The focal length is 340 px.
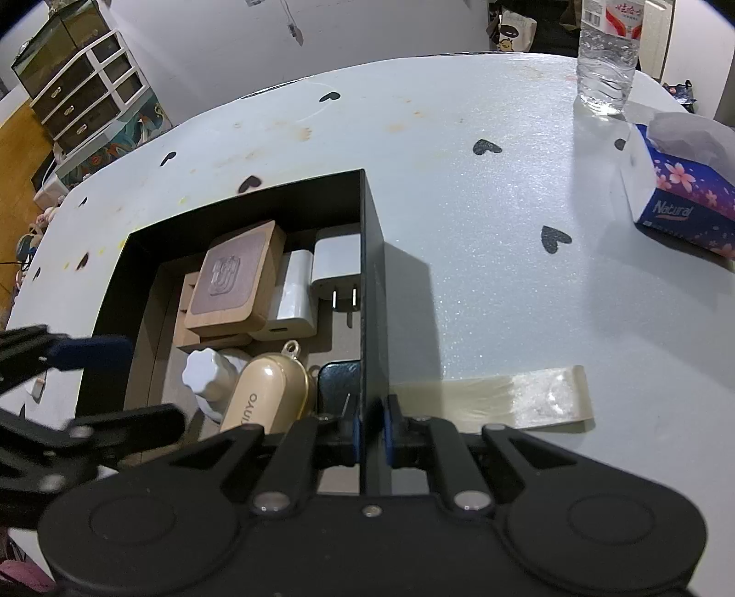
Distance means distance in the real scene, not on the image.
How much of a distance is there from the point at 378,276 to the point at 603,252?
169 millimetres

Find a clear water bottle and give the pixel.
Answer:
[606, 50]

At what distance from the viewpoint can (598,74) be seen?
0.798ft

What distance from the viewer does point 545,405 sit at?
16.9 cm

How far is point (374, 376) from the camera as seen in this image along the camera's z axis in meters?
0.136

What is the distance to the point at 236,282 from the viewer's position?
199 mm

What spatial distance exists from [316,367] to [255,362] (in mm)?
45

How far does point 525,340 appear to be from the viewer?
0.195 metres

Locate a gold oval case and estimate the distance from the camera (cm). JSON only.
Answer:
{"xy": [266, 391], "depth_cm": 16.8}

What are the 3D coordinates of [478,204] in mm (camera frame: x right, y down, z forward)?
(80, -89, 247)

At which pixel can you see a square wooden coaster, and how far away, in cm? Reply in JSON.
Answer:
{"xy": [236, 280], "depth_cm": 20.0}

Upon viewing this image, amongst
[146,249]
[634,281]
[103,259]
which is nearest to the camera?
[634,281]

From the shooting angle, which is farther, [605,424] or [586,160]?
[586,160]

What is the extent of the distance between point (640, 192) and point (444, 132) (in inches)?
7.55

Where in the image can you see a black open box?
(372,285)

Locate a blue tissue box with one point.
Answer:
(684, 183)

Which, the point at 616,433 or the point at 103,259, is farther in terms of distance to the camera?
the point at 103,259

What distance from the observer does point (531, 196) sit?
0.242m

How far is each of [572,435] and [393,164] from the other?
25.8 centimetres

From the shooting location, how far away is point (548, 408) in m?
0.167

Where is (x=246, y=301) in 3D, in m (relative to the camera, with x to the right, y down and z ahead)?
(-0.075, -0.010, 0.189)

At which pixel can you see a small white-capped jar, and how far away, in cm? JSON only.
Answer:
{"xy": [206, 372], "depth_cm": 18.3}

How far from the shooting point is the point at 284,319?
0.649 ft
